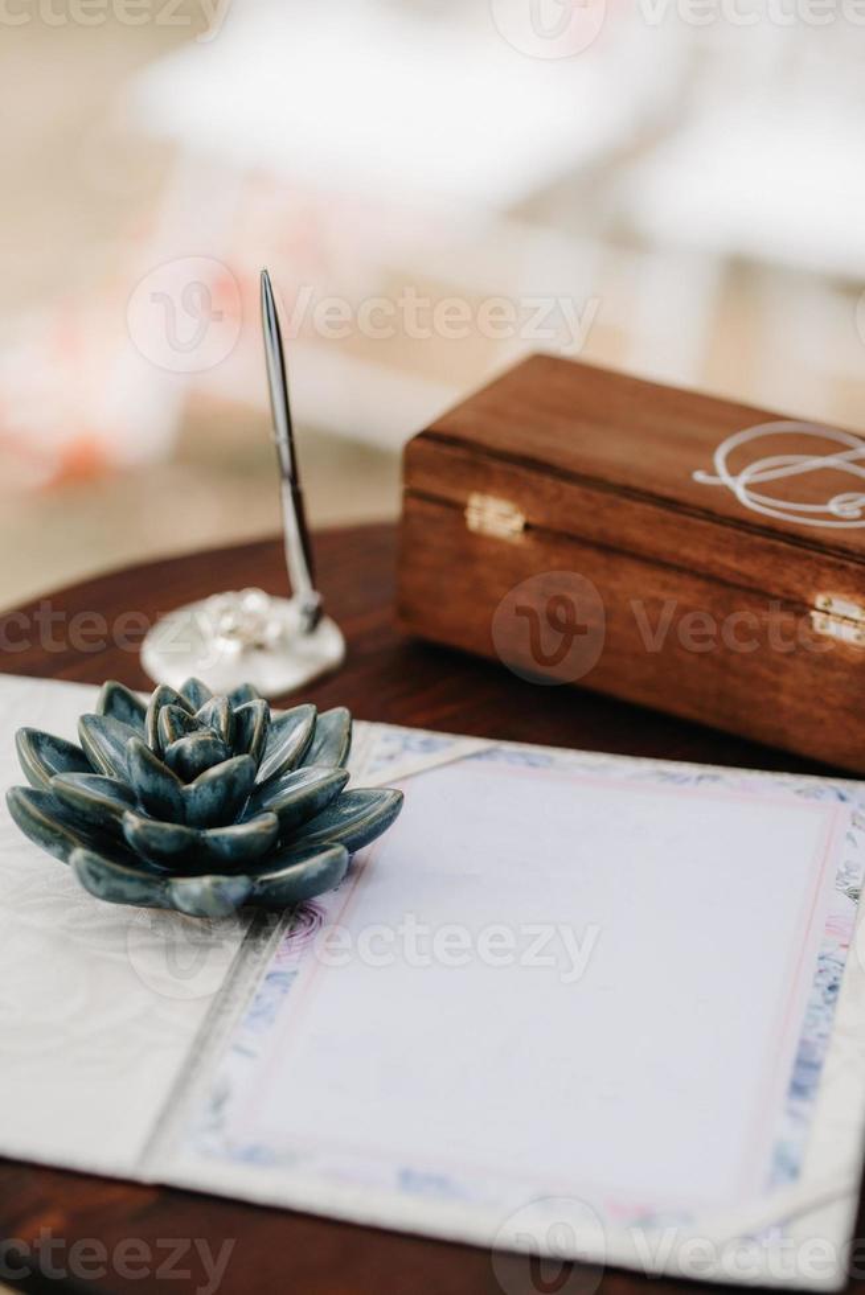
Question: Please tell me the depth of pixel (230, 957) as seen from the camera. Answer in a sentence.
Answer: In this image, the depth of pixel (230, 957) is roughly 74.0 centimeters.

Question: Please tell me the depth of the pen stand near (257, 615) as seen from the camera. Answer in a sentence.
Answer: In this image, the depth of the pen stand near (257, 615) is roughly 89.4 centimeters.

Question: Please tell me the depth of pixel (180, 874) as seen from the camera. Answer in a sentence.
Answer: In this image, the depth of pixel (180, 874) is roughly 73.0 centimeters.

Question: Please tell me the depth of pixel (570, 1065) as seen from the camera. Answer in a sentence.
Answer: In this image, the depth of pixel (570, 1065) is roughly 70.7 centimeters.

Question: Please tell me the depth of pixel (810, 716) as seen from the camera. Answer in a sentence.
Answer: In this image, the depth of pixel (810, 716) is roughly 83.8 centimeters.

